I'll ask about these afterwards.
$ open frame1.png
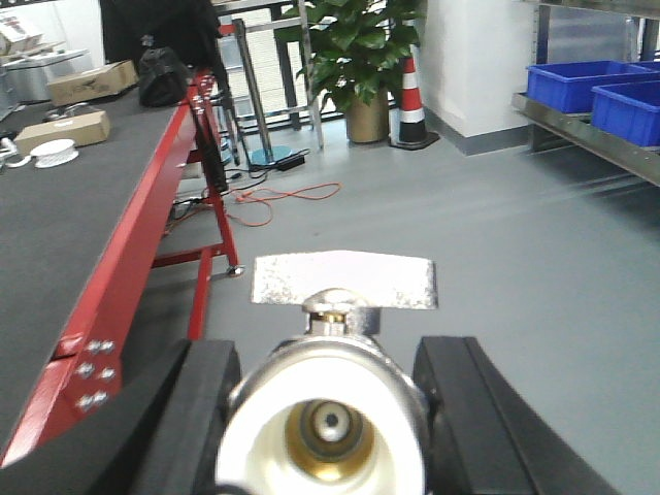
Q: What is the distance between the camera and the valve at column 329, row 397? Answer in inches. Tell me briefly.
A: 3.9 inches from the camera.
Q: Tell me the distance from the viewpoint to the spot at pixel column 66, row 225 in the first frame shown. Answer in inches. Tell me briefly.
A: Roughly 39.7 inches from the viewpoint.
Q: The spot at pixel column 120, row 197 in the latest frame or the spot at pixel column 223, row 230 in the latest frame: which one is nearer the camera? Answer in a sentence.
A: The spot at pixel column 120, row 197 in the latest frame is closer.
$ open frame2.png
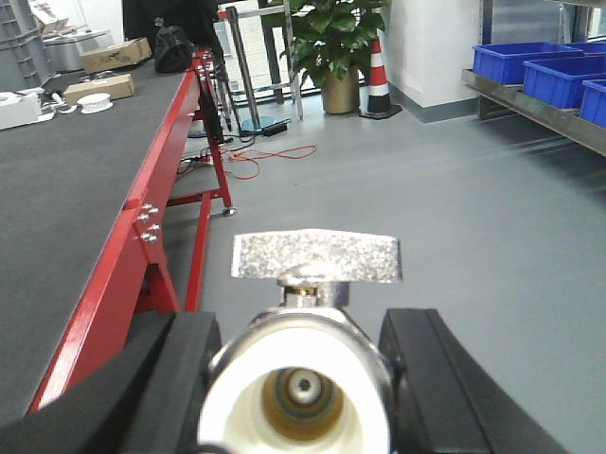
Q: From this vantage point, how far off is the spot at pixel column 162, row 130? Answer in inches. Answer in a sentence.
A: That's 52.7 inches.
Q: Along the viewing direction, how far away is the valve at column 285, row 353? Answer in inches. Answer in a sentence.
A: I'd say 3.9 inches.
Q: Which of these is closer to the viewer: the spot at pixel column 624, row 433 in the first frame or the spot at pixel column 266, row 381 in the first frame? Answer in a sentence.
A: That would be the spot at pixel column 266, row 381 in the first frame.
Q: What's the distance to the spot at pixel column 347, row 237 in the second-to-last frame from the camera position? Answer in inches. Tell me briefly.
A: 91.9 inches from the camera.
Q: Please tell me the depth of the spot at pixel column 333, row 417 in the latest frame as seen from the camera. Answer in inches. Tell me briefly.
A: Roughly 4.3 inches.
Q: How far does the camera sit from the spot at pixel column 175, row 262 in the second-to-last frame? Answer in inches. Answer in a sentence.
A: The camera is 84.3 inches from the spot at pixel column 175, row 262 in the second-to-last frame.
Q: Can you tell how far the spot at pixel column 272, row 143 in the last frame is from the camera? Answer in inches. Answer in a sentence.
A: The depth is 128.7 inches.
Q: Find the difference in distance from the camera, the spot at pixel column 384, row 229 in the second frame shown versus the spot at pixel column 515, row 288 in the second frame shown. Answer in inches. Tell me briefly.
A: Just about 17.3 inches.
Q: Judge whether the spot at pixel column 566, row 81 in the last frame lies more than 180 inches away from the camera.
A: no
